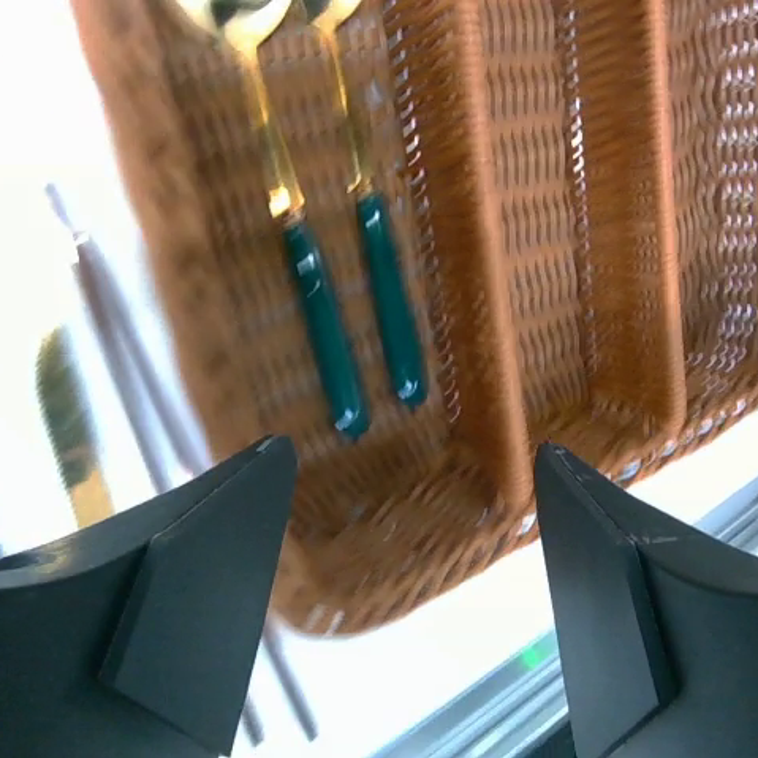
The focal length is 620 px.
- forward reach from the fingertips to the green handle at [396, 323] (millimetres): 86
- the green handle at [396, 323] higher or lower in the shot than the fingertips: higher
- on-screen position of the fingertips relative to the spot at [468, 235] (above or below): below
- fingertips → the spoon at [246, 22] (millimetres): 137
